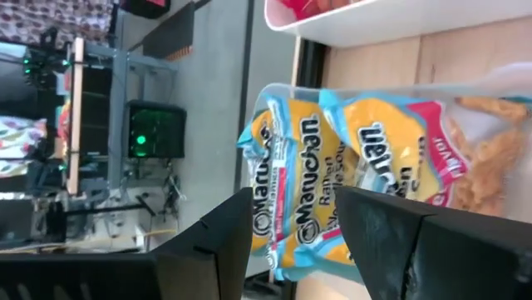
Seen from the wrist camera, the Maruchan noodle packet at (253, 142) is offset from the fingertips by 2.2 cm left.
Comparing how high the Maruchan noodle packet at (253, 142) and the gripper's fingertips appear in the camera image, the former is higher.
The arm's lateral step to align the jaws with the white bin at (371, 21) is 6.6 cm right.
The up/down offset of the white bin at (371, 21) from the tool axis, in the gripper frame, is 7.9 cm up.
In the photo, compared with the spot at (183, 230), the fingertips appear higher.
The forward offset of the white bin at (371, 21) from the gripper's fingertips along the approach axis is 12.2 cm.
